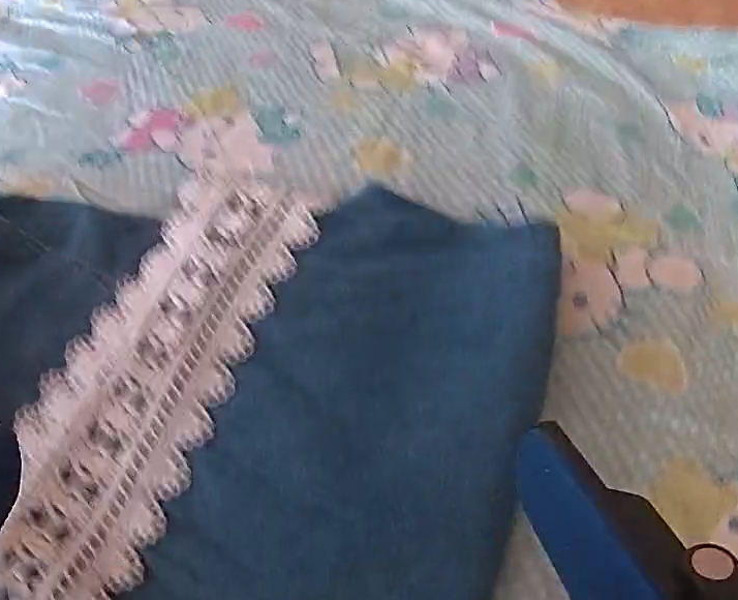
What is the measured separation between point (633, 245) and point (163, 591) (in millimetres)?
261

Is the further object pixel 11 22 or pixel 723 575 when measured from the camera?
pixel 11 22

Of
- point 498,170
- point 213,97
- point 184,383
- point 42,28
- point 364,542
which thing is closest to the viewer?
point 364,542

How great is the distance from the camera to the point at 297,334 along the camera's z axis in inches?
9.65

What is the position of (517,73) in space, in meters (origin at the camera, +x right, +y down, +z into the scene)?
(0.104, -0.149, 0.401)

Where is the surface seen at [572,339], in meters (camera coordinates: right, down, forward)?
(0.089, 0.018, 0.266)

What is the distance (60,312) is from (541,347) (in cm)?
20.7

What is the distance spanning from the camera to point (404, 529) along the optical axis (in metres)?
0.198

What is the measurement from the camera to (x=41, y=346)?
250 millimetres

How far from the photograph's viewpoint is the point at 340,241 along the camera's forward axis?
27.0cm

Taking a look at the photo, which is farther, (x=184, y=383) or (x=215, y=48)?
(x=215, y=48)

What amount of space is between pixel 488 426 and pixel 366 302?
7.1 centimetres

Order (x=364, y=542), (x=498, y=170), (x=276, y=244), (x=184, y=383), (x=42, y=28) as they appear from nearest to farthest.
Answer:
1. (x=364, y=542)
2. (x=184, y=383)
3. (x=276, y=244)
4. (x=498, y=170)
5. (x=42, y=28)

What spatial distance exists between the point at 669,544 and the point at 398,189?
27.5 cm

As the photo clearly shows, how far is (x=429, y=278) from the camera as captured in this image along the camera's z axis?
0.866 feet

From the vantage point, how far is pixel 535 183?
333 mm

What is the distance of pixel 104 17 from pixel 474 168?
1.203 ft

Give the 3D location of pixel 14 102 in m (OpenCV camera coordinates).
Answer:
(-0.266, -0.149, 0.411)

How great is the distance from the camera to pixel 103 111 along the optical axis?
39.8cm

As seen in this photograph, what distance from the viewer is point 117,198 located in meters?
0.339

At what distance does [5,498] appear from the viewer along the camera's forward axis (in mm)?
93

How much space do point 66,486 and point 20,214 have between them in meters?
0.158

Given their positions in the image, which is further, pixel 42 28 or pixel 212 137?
pixel 42 28
